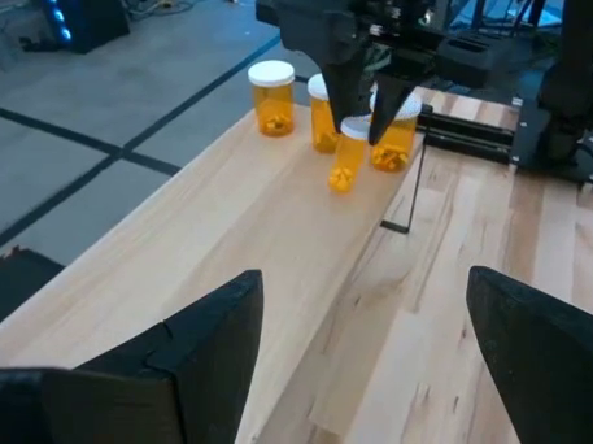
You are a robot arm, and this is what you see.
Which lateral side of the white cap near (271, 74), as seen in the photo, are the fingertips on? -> right
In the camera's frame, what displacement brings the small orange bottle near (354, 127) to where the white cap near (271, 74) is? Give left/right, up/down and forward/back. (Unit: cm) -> 7.5 cm left / 6.9 cm up / 8.1 cm forward
